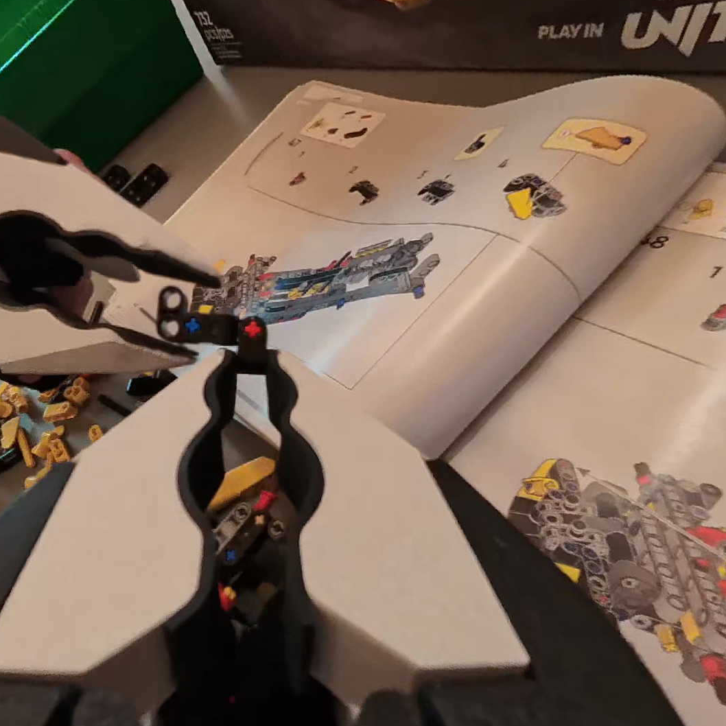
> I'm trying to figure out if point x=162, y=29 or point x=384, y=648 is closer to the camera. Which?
Point x=162, y=29 and point x=384, y=648 differ in depth, and the closer of them is point x=384, y=648.
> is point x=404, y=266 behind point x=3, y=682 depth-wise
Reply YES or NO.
YES
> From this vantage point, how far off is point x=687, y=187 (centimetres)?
The camera depth at point x=687, y=187 is 23.6 cm.
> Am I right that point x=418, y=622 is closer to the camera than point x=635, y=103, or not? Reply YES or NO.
YES
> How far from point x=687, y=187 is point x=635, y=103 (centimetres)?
The segment joining point x=635, y=103 and point x=687, y=187 has a length of 3.6 cm.
